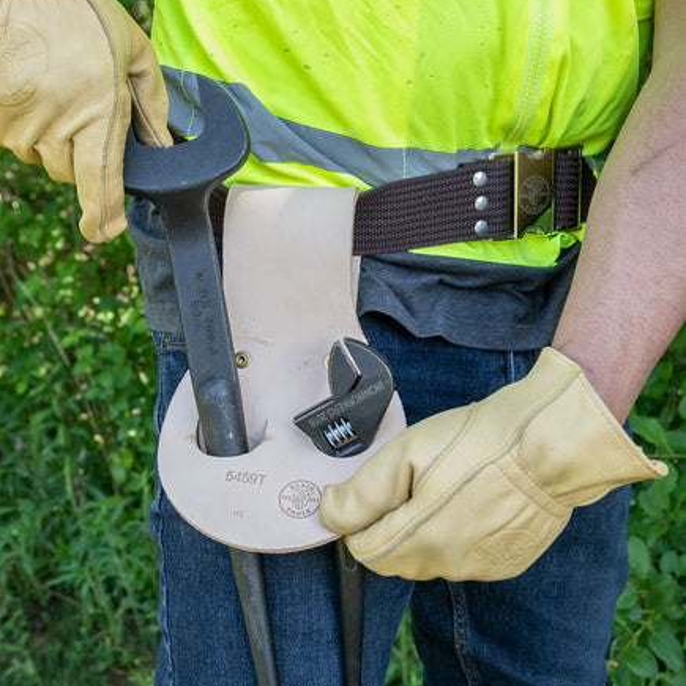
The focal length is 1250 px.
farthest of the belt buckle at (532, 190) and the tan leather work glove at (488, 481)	belt buckle
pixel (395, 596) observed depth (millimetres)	937
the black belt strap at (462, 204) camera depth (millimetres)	924
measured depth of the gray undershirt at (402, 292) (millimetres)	926
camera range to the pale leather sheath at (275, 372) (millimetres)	910
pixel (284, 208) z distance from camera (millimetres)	903
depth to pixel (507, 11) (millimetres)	877
